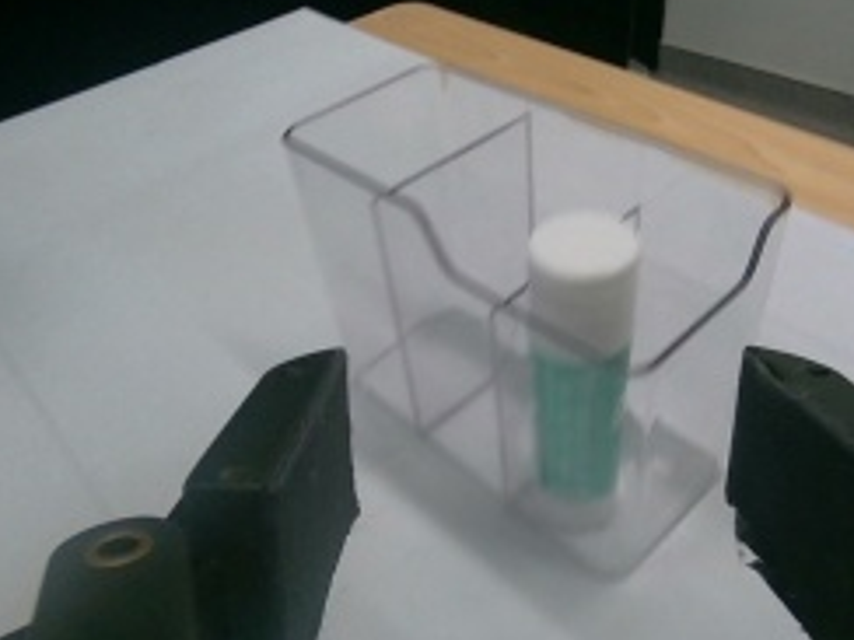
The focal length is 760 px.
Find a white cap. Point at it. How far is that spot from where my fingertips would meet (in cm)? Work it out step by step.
Where the fingertips would meet: at (535, 407), depth ≈ 11.2 cm
White cap: at (582, 246), depth ≈ 20.3 cm
Ahead = object depth - fingertip depth = 20.3 - 11.2 = 9.1 cm
Right of the fingertips ≈ 2.0 cm
Down from the fingertips ≈ -3.7 cm
Straight-line distance = √(ahead² + right² + down²) = √(9.1² + 2.0² + (-3.7)²) = 10.0 cm
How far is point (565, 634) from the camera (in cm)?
20.7
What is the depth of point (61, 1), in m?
0.84
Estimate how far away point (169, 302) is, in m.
0.33
